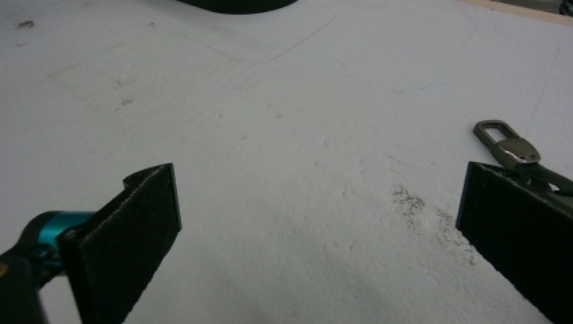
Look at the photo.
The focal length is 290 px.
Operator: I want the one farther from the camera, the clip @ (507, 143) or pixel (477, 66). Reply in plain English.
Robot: That would be pixel (477, 66).
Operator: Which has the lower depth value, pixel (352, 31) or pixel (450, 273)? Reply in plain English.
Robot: That would be pixel (450, 273).
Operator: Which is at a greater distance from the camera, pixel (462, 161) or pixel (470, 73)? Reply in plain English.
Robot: Pixel (470, 73), by depth.
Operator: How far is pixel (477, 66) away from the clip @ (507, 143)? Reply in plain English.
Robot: I get 10.1 cm.
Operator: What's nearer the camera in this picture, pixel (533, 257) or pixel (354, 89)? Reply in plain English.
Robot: That would be pixel (533, 257).
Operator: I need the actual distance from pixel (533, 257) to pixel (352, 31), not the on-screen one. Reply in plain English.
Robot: It's about 28.2 cm.
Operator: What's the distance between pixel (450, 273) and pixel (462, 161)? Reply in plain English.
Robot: roughly 7.7 cm
